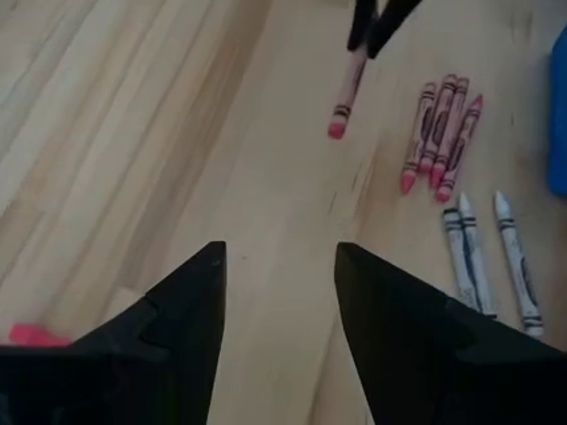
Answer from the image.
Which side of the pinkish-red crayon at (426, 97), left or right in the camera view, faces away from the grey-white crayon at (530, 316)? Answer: left
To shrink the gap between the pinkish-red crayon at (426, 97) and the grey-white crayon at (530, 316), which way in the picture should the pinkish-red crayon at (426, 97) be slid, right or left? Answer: right
